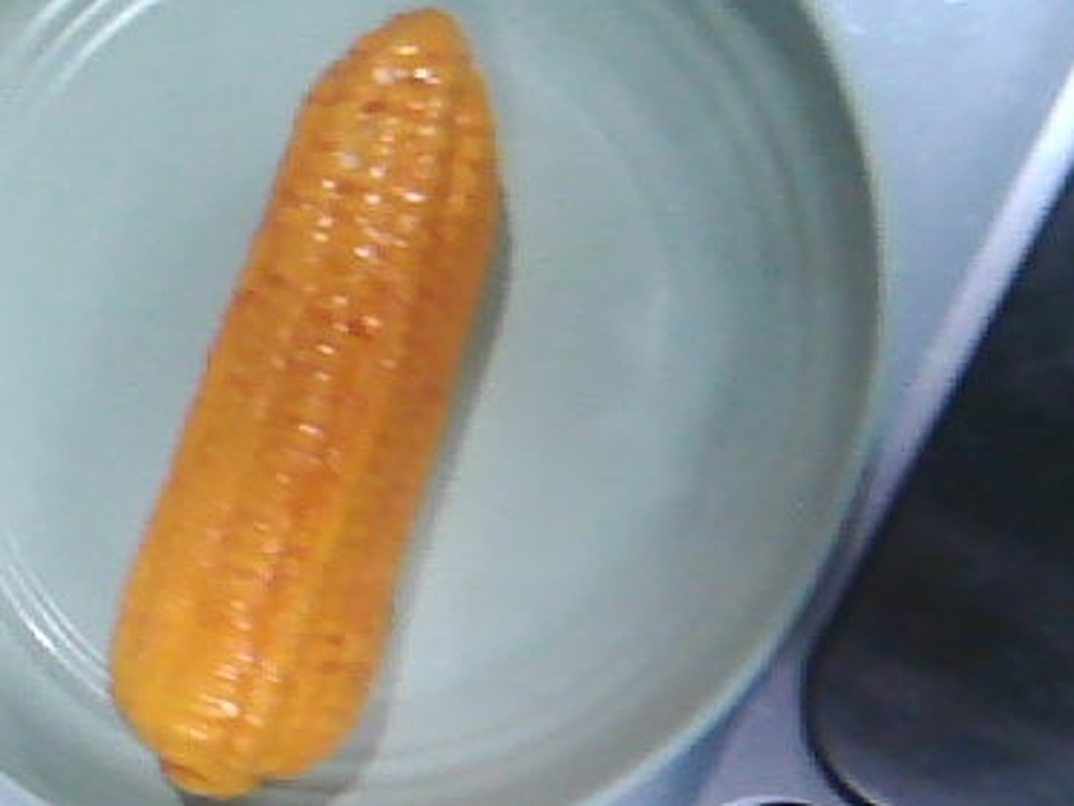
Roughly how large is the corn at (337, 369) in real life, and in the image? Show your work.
True span ≈ 13.7 cm
Endpoints: (196, 793), (454, 21)
Span in the image = √((454 - 196)² + (793 - 21)²) = 814 px
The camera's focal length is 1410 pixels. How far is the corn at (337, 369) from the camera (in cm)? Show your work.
Depth = focal length × true span / span in the image = 1410 × 13.7 / 814 = 23.7 cm
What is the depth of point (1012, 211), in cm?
22.5
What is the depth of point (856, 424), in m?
0.233
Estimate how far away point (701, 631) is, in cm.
24.6
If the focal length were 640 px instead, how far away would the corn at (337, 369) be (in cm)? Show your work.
Depth = focal length × true span / span in the image = 640 × 13.7 / 814 = 10.8 cm
